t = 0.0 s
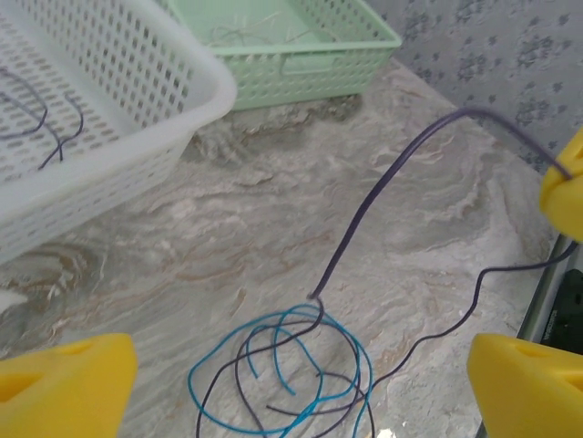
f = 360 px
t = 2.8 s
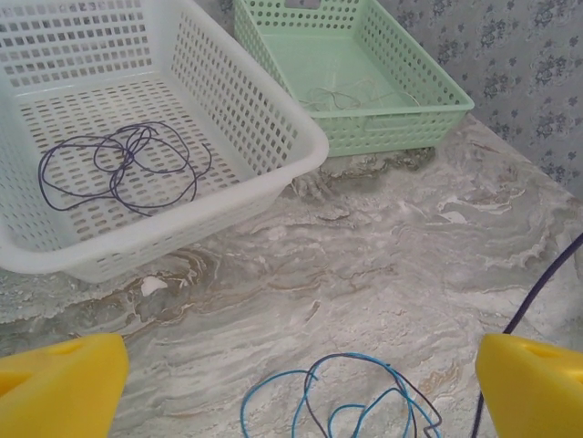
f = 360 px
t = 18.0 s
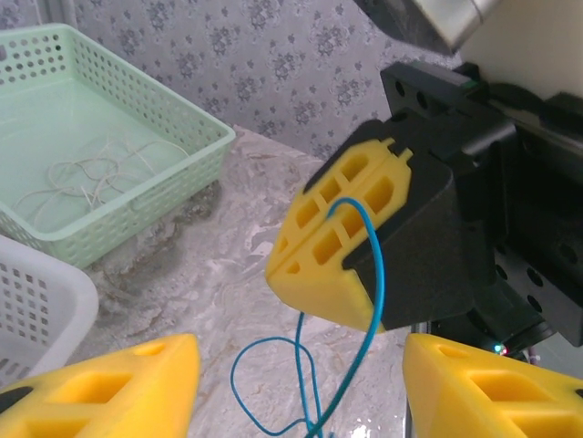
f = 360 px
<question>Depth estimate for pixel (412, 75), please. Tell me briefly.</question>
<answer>Estimated at 0.130 m.</answer>
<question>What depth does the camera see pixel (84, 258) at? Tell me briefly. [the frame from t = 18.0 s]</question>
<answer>I'd estimate 0.354 m.</answer>
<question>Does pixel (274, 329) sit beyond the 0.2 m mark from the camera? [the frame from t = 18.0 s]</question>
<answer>Yep</answer>
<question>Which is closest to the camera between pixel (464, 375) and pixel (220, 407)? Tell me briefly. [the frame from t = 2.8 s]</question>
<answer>Pixel (220, 407) is closer.</answer>
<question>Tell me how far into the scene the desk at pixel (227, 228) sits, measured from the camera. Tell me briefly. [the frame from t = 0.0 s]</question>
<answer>It's about 0.302 m away.</answer>
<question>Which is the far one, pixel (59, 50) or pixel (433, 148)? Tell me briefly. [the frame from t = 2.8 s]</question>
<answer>Looks like pixel (433, 148).</answer>
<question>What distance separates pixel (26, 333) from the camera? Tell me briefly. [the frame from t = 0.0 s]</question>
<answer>Roughly 0.216 m.</answer>
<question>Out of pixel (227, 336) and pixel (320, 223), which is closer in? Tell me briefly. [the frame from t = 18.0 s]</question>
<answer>The closer one is pixel (320, 223).</answer>
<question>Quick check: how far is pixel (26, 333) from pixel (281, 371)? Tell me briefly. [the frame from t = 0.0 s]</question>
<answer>0.163 m</answer>
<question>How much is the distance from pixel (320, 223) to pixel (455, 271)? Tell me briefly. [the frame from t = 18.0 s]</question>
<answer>I'd say 0.045 m.</answer>
